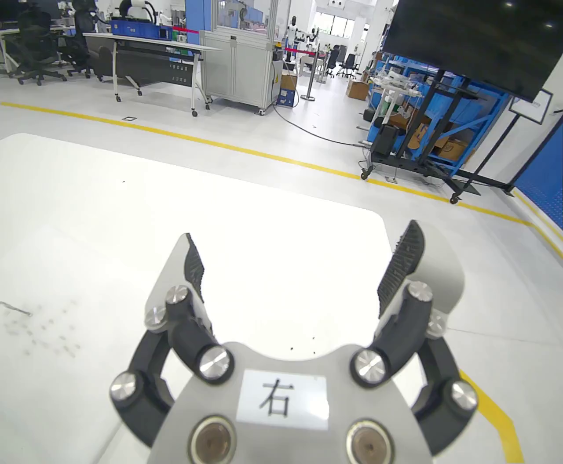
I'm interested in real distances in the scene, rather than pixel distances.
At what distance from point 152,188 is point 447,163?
3.079 meters

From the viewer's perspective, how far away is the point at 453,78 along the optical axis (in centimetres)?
182.4

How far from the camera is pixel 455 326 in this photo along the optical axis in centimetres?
100.3

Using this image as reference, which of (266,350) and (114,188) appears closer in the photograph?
(266,350)

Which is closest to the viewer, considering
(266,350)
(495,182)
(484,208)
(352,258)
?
(266,350)

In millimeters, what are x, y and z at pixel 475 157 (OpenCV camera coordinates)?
(2225, -703, 2271)

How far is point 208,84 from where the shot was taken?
300.1 centimetres

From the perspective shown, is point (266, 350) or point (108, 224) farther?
point (108, 224)

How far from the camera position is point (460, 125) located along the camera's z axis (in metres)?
2.145

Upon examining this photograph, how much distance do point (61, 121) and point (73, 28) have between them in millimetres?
2396

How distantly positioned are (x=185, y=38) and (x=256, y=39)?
2.913ft

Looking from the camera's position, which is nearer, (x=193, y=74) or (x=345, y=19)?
(x=193, y=74)

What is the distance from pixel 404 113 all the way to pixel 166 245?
3.091 m

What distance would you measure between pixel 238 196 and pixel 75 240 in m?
0.287

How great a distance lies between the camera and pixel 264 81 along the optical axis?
2.878 metres

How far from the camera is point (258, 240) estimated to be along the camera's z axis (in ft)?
1.239

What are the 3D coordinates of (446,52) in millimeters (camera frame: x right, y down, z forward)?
(1234, -1234, 1436)

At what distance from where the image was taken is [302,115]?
337.9 cm

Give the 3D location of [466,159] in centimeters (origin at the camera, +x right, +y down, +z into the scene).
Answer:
(212.8, -69.1, 229.5)

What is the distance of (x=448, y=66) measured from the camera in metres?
1.479

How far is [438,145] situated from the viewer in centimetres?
232.1

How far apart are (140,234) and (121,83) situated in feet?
13.926

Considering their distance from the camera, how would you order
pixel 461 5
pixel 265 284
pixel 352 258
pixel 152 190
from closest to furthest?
pixel 265 284, pixel 352 258, pixel 152 190, pixel 461 5
